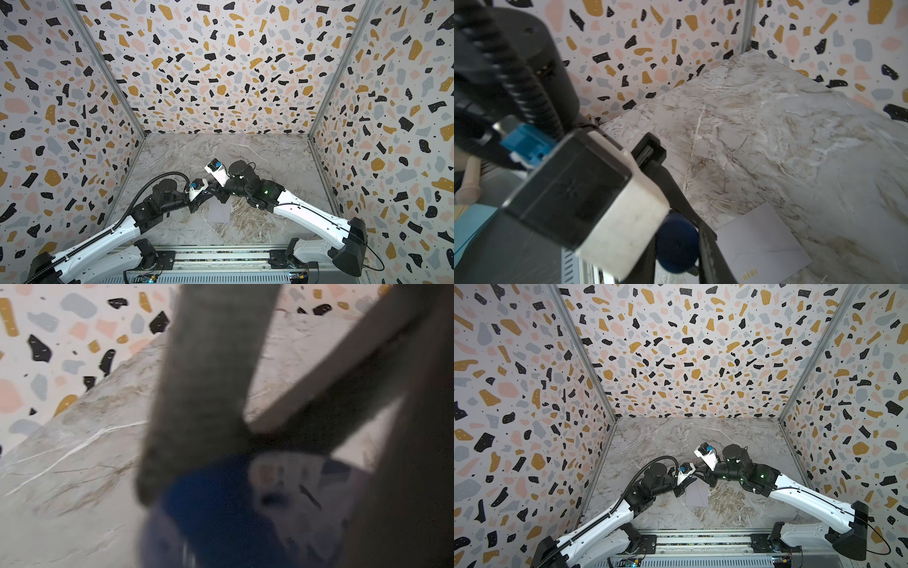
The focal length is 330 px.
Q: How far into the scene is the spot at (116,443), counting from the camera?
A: About 53.1 centimeters.
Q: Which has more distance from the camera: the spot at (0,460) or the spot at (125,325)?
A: I'd go with the spot at (125,325).
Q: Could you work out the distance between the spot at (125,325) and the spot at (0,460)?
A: It's about 31.8 centimeters.
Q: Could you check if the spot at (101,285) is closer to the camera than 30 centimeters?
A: Nope.
